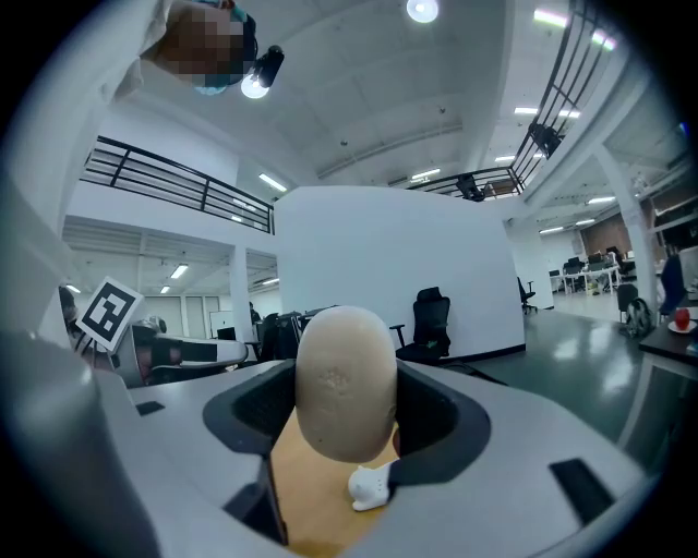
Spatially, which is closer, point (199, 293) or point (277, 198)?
point (277, 198)

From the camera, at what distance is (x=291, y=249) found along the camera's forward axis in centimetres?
295.9

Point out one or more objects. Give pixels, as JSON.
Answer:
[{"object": "soap", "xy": [346, 379]}]

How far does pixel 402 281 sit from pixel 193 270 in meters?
4.715

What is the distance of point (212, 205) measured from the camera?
2.197m

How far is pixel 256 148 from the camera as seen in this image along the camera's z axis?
10.001 feet

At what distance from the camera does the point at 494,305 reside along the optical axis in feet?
5.593

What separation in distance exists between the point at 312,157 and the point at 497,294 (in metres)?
5.934

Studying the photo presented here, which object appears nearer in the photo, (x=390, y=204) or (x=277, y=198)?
(x=390, y=204)

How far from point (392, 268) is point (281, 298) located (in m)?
2.066

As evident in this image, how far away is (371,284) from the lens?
235.2 centimetres

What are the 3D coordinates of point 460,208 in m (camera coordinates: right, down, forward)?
(1.574, -0.989, 1.922)

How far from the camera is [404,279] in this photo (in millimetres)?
2183

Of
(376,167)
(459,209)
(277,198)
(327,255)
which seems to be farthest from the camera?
(376,167)

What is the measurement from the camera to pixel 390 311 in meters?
2.227

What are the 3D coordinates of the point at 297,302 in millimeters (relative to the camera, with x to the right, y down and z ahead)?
(-892, 403, 2839)

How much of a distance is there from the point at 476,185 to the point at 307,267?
4.325 m

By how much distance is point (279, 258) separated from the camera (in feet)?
10.073
